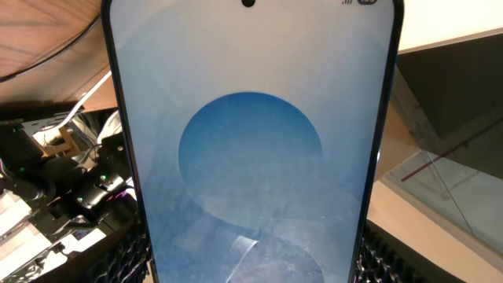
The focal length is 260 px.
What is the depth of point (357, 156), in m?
0.079
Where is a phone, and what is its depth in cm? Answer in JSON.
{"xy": [252, 78], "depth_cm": 7.2}
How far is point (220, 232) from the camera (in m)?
0.089
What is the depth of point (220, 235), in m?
0.089
